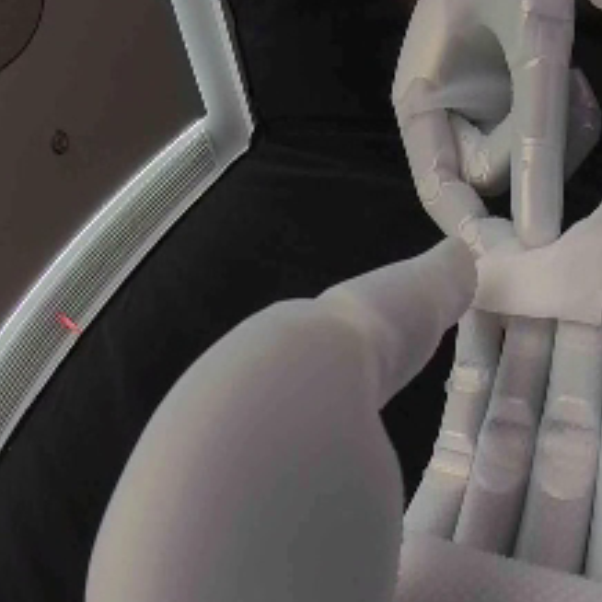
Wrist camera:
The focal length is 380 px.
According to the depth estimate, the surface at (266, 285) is 1.10m from the camera.
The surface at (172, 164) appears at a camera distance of 1.46m.
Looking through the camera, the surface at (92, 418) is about 1.03m away.
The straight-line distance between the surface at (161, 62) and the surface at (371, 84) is 0.78m.
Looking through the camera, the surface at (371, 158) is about 1.31m away.
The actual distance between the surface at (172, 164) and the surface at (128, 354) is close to 0.65m.
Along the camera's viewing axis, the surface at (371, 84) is 1.25m out.
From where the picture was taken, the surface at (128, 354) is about 1.13m away.
